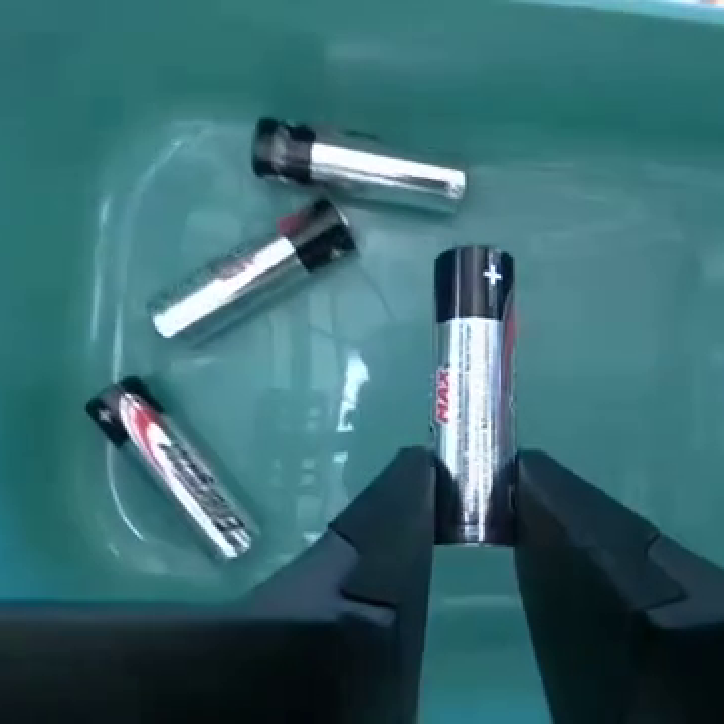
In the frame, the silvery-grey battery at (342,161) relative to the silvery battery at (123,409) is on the right.
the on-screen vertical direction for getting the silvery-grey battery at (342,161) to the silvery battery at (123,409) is down
